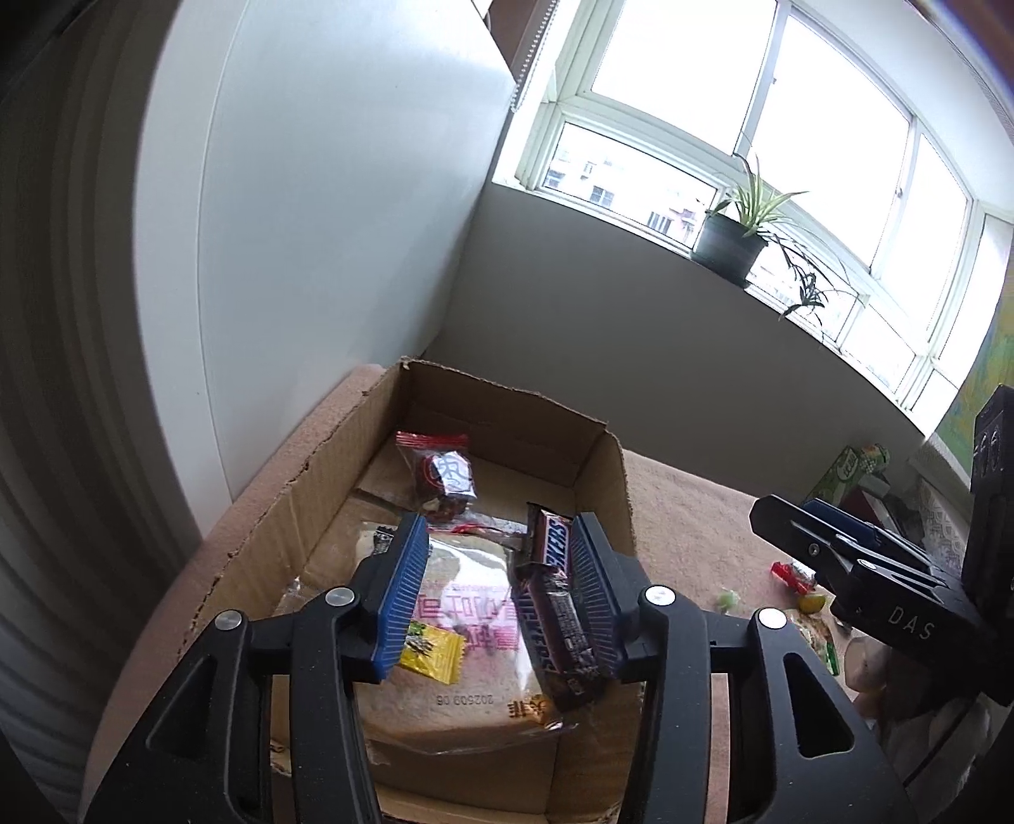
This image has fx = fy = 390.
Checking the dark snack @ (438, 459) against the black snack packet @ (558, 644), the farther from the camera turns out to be the dark snack.
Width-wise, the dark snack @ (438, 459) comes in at 1.4 inches.
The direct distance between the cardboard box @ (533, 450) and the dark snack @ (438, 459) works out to 3.3 inches.
